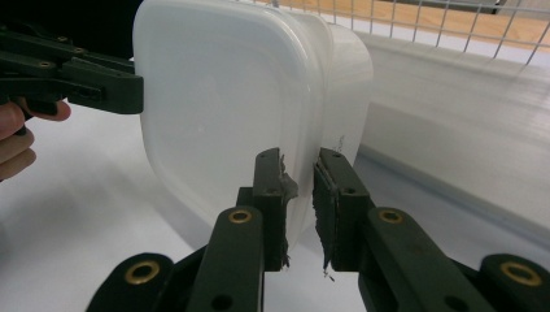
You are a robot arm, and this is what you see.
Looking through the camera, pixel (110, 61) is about 0.18 metres away.
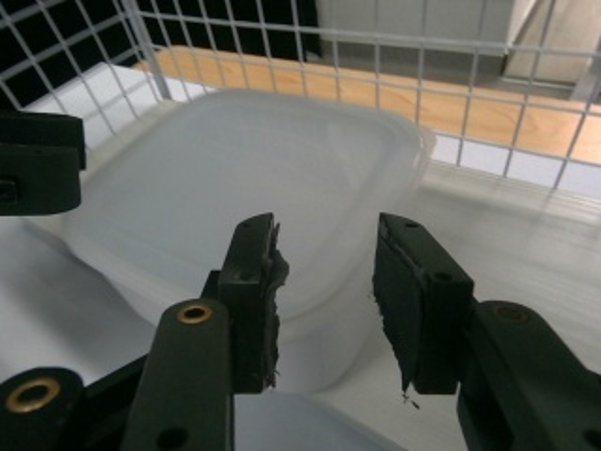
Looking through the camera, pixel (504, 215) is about 0.21 metres away.
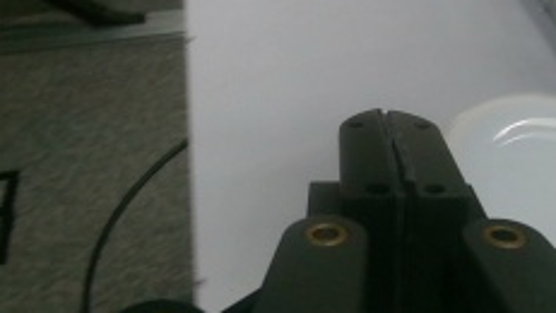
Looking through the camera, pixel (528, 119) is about 0.21 metres away.
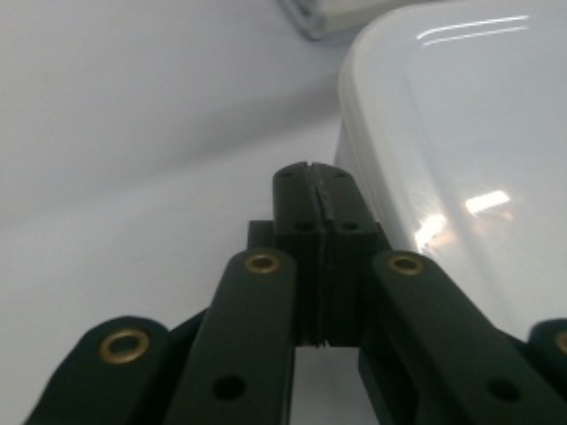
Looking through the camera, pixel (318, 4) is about 0.19 metres away.
